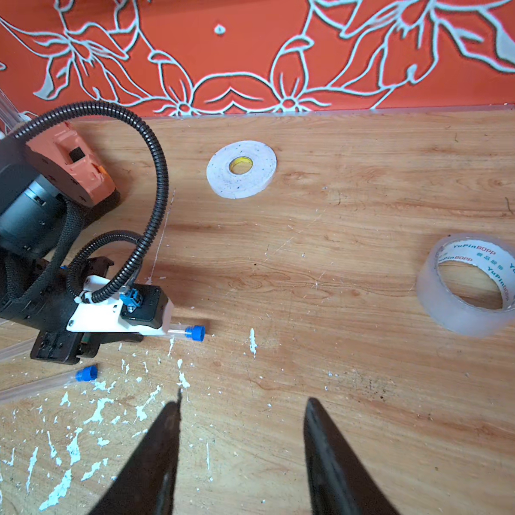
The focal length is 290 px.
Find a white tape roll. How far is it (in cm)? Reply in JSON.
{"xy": [482, 251], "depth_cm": 32.0}
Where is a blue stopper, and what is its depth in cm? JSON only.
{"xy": [87, 374], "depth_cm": 34.7}
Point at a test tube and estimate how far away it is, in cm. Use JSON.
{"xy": [27, 390], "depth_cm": 35.5}
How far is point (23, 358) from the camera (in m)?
0.387
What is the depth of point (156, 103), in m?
0.683
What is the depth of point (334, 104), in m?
0.584
